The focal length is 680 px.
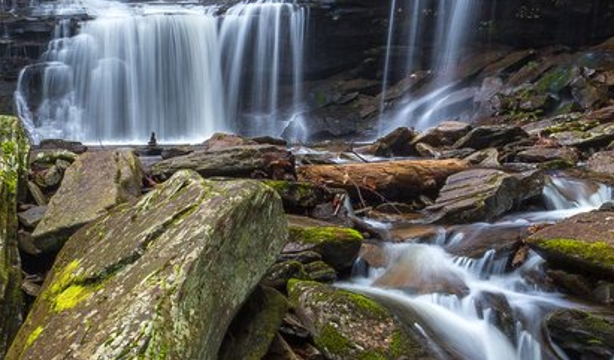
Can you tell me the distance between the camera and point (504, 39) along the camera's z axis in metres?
15.8

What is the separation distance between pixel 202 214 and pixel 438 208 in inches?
184

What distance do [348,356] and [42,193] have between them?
415cm

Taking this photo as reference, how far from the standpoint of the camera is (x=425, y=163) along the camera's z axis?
957 centimetres

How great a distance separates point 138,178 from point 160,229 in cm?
300

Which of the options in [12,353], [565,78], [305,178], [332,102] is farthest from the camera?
[332,102]

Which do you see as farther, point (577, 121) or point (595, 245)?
point (577, 121)

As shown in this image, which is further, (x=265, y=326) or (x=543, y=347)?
(x=543, y=347)

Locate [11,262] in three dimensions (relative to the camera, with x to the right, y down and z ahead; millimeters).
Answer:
(-2536, 704, 5514)

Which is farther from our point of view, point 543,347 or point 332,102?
point 332,102

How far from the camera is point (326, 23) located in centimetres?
1730

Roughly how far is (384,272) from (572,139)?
216 inches

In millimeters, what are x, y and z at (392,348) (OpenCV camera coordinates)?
(610, 1261, 5109)

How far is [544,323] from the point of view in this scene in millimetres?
5701

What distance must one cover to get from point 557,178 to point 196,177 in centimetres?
570

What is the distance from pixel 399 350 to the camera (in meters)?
5.13

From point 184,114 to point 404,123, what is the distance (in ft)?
18.0

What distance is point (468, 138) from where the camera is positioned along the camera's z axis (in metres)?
11.5

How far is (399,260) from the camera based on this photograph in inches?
273

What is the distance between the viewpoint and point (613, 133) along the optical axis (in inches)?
422

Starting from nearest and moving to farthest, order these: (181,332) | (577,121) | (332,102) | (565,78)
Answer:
(181,332)
(577,121)
(565,78)
(332,102)

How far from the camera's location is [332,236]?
655 centimetres

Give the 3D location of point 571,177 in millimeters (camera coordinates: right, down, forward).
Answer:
(3356, -28, 9166)
